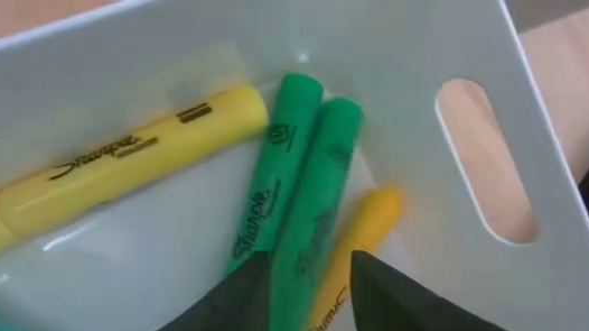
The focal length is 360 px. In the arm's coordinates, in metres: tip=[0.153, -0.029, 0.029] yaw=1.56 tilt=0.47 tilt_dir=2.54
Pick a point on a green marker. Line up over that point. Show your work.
Green marker: pixel (323, 192)
Where the gripper would land: (283, 254)
Offset right in the image: about 0.017 m
Offset up in the image: about 0.024 m
Image right, in the arm's axes = (cos(yaw), sin(yaw)) = (cos(1.56), sin(1.56)) = (0.011, 1.000)
Image up, in the arm's axes = (-sin(yaw), cos(yaw)) = (-1.000, 0.011)
Move = offset right * image right + offset up * image up = 0.017 * (0.011, 1.000) + 0.024 * (-1.000, 0.011) = (-0.024, 0.017) m
Goal = tip + move = (0.153, -0.029) + (-0.024, 0.017) = (0.129, -0.012) m
Distance to move = sqrt((-0.024)^2 + 0.017^2) = 0.029 m
Lined up before moving (within 0.02 m)? 0.029 >= 0.02, so no
